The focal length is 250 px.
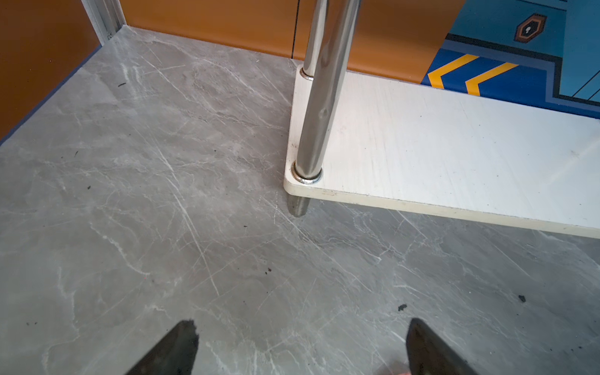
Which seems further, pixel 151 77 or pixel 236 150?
pixel 151 77

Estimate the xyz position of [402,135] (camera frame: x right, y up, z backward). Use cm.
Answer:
(12.0, 5.8, -29.7)

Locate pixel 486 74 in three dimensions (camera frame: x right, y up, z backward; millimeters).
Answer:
(380, 215, -515)

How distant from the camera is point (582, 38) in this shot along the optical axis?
0.46 m

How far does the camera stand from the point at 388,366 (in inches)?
8.67

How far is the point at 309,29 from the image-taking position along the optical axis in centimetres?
47.6

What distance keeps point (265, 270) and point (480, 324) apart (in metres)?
0.22

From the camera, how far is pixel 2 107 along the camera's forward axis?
309 millimetres

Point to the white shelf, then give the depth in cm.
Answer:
(457, 143), 30.4 cm

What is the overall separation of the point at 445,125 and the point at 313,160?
20.6cm

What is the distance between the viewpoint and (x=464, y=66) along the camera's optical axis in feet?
1.66

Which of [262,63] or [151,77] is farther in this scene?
[262,63]

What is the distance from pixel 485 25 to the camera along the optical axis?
1.475 ft

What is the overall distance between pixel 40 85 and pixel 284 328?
1.478ft

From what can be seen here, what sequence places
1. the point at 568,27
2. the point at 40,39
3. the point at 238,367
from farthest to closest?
the point at 568,27
the point at 40,39
the point at 238,367

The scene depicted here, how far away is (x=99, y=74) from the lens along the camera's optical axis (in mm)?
375

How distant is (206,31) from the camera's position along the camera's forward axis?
490 mm
